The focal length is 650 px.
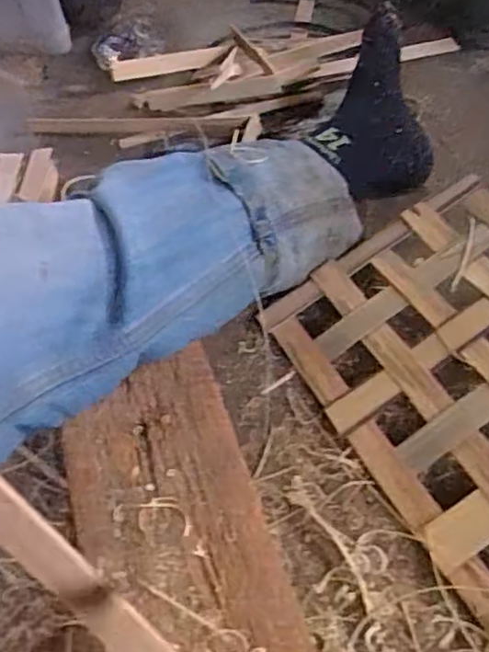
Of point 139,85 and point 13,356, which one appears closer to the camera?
point 13,356

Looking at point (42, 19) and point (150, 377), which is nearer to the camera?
point (150, 377)

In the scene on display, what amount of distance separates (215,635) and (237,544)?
0.051m

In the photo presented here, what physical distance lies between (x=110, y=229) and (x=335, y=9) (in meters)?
0.640

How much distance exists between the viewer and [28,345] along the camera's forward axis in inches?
15.05

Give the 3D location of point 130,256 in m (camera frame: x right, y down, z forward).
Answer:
(-0.078, -0.049, 0.443)

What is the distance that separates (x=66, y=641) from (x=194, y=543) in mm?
94

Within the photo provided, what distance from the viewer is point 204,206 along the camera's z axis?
0.493 metres

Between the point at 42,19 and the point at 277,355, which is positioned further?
the point at 42,19

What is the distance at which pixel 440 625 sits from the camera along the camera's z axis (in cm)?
40.8

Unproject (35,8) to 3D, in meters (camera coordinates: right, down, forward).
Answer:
(-0.218, -0.330, 0.638)

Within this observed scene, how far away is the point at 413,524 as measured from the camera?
0.443 m

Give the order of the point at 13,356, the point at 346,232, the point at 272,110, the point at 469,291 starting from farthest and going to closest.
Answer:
the point at 272,110 → the point at 346,232 → the point at 469,291 → the point at 13,356

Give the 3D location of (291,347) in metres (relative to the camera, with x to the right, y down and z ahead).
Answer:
(0.039, 0.016, 0.536)

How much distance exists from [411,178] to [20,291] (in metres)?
0.407

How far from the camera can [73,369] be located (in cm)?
40.3

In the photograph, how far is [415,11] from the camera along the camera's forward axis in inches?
31.08

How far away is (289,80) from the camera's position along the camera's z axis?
0.749m

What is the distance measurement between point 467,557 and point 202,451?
17.7 cm

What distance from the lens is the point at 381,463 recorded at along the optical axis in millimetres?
470

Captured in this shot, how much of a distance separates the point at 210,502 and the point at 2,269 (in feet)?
0.625

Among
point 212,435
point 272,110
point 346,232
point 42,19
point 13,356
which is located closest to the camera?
point 13,356

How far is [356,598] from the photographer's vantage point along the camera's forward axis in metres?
0.420
